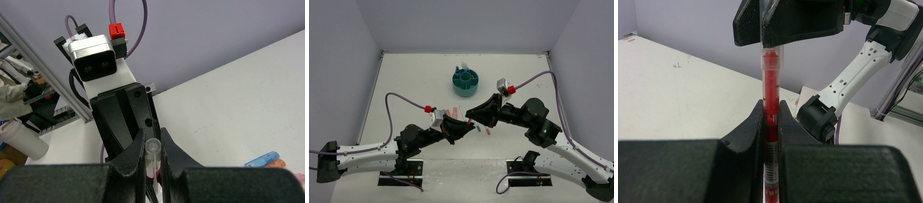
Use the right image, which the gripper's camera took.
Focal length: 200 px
**Question:** If I'm looking through this camera, how far away is the red pen near x=770, y=85 in inches? A rough figure will do.
**Answer:** 4

